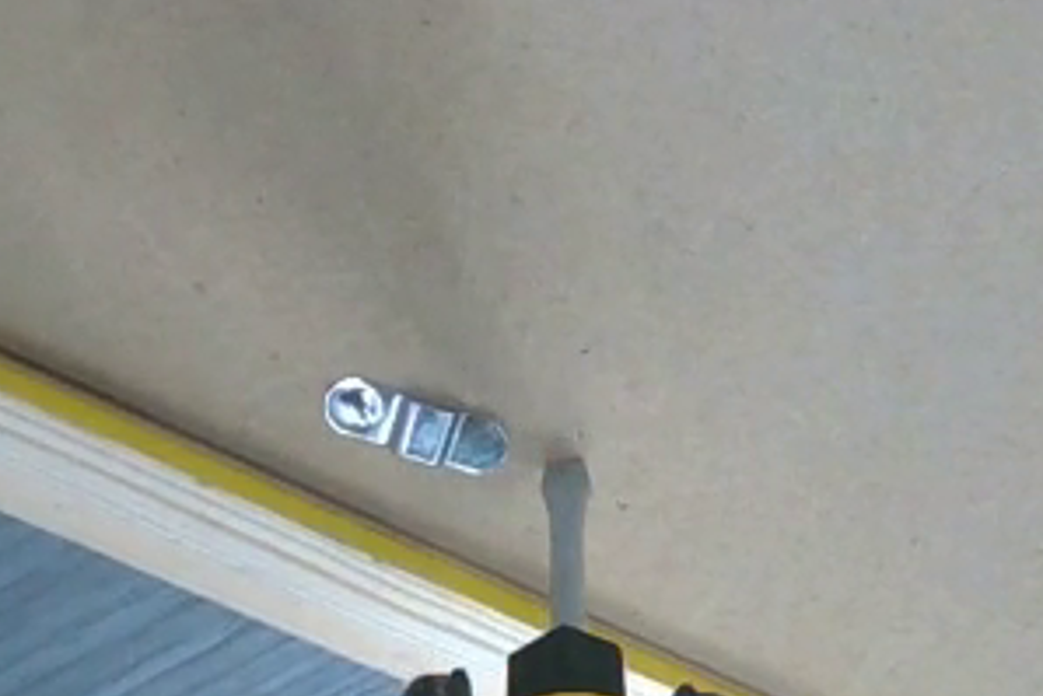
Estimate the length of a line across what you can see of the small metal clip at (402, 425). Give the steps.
Real size ≈ 2.4 cm
Edge pixels: (325, 406), (505, 451)
Size in the image = sqrt((505 - 325)^2 + (451 - 406)^2) = 186 px
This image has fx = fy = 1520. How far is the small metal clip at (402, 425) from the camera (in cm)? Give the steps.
Depth = focal length * real size / size in the image = 1520 * 2.4 / 186 = 19.6 cm
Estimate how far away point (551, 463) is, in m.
0.204
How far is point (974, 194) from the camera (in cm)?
19.1
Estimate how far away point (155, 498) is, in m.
0.196
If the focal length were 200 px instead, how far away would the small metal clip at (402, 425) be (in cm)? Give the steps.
Depth = focal length * real size / size in the image = 200 * 2.4 / 186 = 2.6 cm
